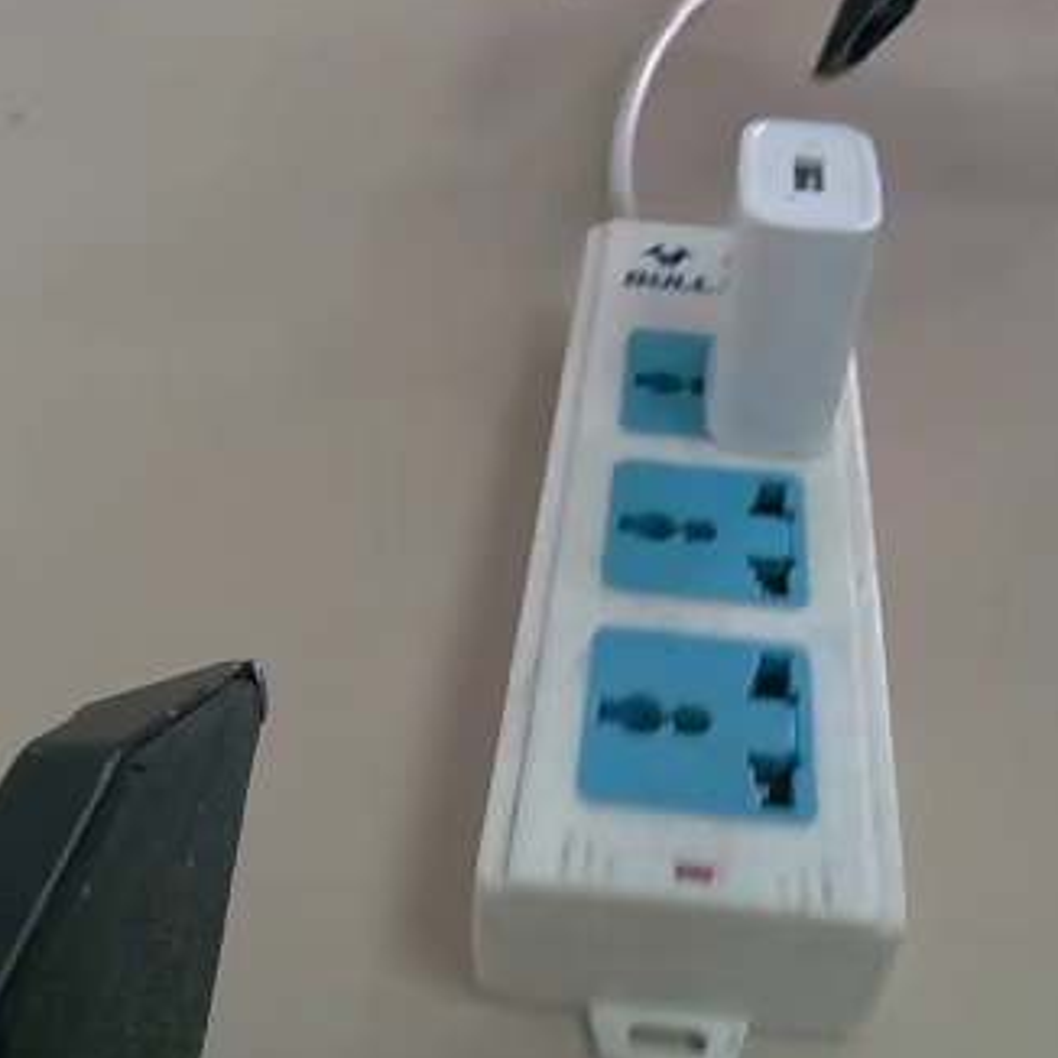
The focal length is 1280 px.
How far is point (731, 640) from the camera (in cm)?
19.5
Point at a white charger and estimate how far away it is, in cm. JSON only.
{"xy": [809, 199], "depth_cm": 19.6}
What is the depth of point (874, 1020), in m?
0.194
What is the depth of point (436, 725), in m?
0.228
